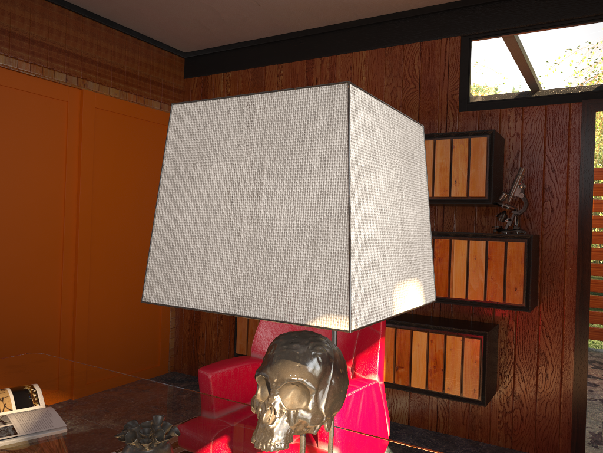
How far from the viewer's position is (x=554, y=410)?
282cm

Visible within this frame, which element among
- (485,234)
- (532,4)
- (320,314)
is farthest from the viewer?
(532,4)

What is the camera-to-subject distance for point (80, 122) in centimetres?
346

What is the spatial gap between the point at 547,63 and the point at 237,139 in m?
2.78

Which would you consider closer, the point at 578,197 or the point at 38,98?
the point at 578,197

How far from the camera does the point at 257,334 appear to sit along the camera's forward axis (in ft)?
7.50

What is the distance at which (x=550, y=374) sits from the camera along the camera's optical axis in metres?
2.83

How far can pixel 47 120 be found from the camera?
329cm

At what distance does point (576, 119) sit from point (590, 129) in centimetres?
9

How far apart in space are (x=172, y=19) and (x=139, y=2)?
11.9 inches

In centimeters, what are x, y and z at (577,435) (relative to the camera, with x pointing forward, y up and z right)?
(276, -110, 146)

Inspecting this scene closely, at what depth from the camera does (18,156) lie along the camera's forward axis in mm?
3133

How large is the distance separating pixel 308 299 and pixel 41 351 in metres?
3.25

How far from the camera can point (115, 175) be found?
371 cm

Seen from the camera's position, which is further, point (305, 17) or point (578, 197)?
point (305, 17)

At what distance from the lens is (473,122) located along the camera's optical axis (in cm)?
307

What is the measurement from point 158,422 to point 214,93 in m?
3.38

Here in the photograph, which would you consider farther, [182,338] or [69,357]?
[182,338]

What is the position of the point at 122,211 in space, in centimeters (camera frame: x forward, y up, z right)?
(378, 11, -129)

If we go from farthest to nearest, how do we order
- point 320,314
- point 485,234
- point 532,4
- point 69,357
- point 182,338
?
point 182,338, point 69,357, point 532,4, point 485,234, point 320,314

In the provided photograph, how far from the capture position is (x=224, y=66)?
159 inches

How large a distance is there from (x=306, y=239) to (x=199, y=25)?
3.42m

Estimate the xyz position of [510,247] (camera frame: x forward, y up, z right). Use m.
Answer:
(2.65, -0.11, 1.06)
